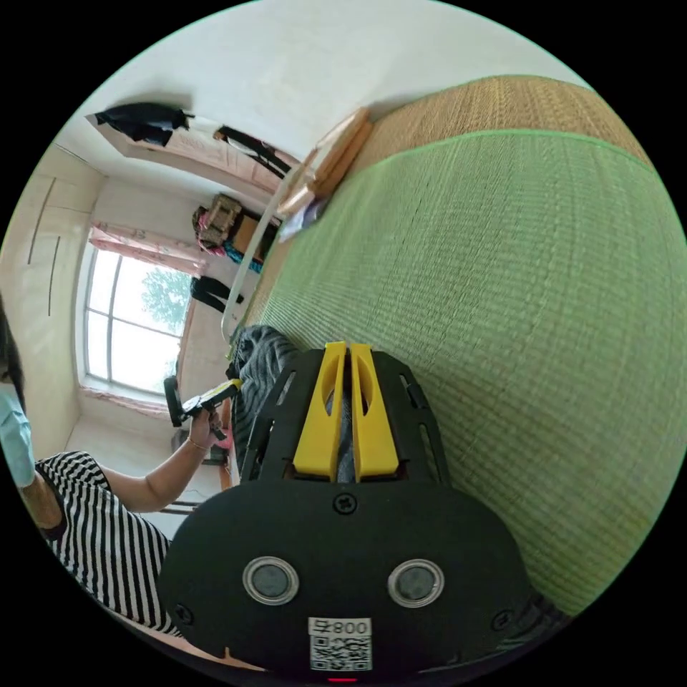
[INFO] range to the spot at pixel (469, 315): 174 mm.
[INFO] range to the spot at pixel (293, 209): 624 mm.
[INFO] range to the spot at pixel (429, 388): 188 mm.
